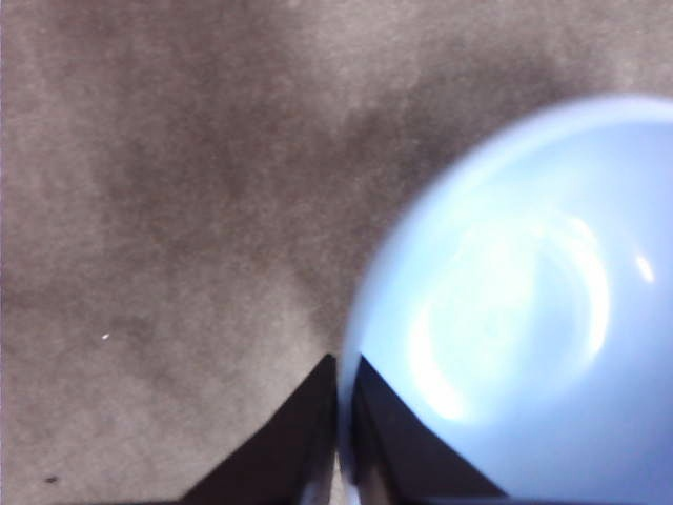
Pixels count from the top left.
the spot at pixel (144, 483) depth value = 15.2 cm
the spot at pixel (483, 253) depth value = 14.5 cm
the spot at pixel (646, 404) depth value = 14.7 cm
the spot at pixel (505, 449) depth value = 14.9 cm
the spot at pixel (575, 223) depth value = 14.4 cm
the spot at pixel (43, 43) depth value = 14.0 cm
